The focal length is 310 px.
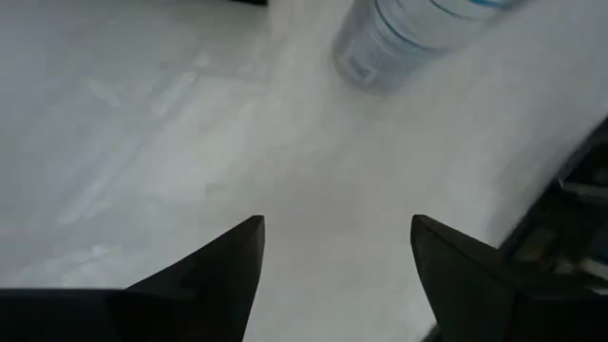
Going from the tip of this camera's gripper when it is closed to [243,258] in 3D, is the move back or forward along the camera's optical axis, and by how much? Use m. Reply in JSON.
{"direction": "back", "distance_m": 0.028}

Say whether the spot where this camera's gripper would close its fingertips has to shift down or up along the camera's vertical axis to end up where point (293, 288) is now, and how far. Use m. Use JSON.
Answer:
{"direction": "down", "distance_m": 0.054}

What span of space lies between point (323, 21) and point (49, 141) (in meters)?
0.181

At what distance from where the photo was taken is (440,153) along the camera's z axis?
20.4 cm

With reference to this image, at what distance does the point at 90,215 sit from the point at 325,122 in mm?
152

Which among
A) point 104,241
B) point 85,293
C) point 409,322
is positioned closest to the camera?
point 85,293

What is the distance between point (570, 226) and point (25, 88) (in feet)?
1.132

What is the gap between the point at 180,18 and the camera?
18.8 centimetres

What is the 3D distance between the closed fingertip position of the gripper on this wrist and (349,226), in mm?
91

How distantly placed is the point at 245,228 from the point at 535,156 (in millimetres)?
215

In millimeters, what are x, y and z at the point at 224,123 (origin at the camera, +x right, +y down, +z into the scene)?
(-51, -31, 189)

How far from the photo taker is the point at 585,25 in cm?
21.3

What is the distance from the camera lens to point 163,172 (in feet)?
0.605

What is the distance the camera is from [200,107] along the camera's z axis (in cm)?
18.8

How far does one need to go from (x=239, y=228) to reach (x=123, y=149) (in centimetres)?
13.1

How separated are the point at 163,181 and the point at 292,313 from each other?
11.4cm

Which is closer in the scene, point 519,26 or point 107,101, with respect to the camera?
point 107,101

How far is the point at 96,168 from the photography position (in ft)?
0.593

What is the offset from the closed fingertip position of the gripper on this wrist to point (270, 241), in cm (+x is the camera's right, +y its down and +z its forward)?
(-3.3, 2.3, 8.3)

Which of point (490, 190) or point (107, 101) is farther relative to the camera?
point (490, 190)

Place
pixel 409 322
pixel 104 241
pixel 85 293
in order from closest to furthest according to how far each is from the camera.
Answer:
pixel 85 293
pixel 104 241
pixel 409 322

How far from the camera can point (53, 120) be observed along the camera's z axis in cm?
18.2

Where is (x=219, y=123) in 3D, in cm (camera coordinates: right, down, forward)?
(-5.3, -3.1, 18.9)

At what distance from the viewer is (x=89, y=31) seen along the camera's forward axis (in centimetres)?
18.4

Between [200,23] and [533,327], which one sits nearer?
[533,327]

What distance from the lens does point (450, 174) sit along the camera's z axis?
205 millimetres

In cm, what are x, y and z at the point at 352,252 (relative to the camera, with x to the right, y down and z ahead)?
(3.0, 5.1, 19.9)
